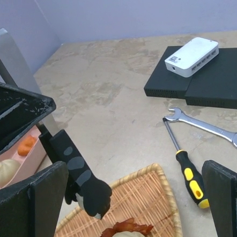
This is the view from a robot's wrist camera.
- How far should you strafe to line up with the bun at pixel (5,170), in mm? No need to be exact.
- Left by 267 mm.
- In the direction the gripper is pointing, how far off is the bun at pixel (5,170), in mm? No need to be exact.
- Roughly 183 mm.
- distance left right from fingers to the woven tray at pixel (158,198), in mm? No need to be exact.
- Right by 32 mm.
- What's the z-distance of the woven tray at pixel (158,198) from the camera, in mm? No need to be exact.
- Roughly 340 mm.
